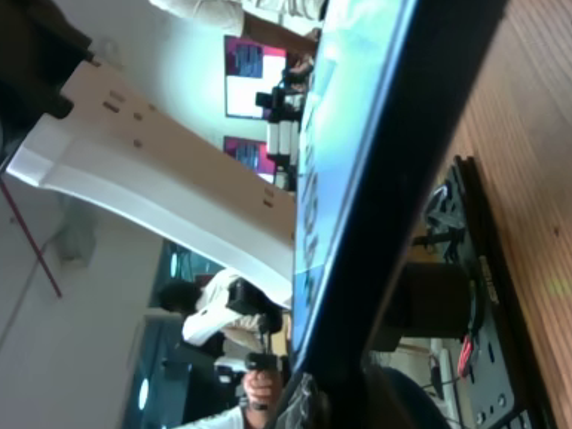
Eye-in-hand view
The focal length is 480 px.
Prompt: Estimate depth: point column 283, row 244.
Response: It's roughly 32.0 centimeters from the lens.

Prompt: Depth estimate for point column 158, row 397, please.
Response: It's roughly 450.0 centimeters from the lens.

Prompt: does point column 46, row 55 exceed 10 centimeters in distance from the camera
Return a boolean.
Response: True

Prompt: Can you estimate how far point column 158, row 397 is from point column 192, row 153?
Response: approx 464.1 centimeters

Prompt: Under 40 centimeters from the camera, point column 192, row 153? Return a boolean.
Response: True

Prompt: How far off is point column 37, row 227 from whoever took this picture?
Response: Depth: 447.8 centimeters.

